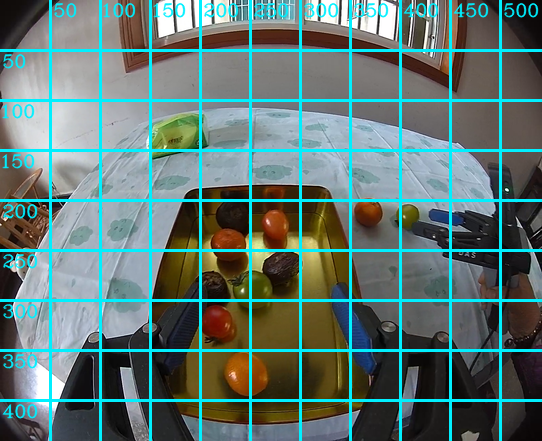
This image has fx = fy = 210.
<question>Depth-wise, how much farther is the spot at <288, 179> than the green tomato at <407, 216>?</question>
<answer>About 8.4 centimetres.</answer>
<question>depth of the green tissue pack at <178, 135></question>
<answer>About 37.1 centimetres.</answer>
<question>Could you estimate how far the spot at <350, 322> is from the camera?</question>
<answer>About 8.5 centimetres.</answer>
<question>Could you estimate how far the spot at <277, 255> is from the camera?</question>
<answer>About 21.0 centimetres.</answer>
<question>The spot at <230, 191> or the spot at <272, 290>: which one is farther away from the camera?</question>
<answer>The spot at <230, 191>.</answer>
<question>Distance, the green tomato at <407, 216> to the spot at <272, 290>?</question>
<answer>About 21.0 centimetres.</answer>
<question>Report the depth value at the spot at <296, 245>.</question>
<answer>About 24.8 centimetres.</answer>
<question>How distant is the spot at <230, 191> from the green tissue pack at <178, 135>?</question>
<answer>About 24.2 centimetres.</answer>
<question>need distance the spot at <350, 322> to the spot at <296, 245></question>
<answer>About 16.5 centimetres.</answer>
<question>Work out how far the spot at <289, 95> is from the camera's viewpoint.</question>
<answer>About 71.1 centimetres.</answer>
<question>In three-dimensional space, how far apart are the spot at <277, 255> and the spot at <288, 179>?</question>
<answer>About 16.4 centimetres.</answer>
